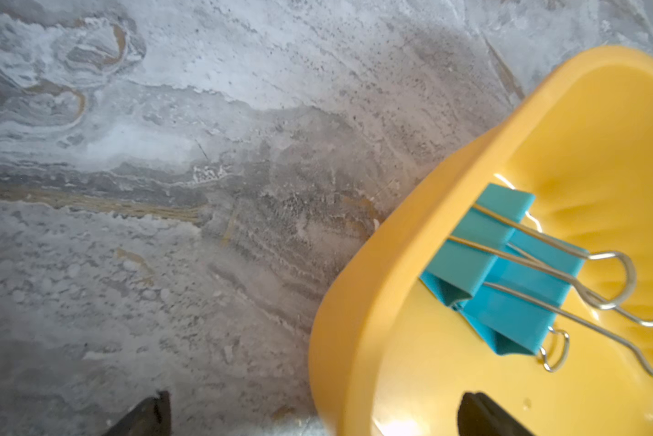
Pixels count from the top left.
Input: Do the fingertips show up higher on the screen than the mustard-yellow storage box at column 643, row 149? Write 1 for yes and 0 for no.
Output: 0
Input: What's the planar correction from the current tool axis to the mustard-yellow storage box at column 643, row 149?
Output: right by 4.3 inches and up by 2.5 inches
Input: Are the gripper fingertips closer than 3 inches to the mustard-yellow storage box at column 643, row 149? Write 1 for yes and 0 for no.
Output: 0
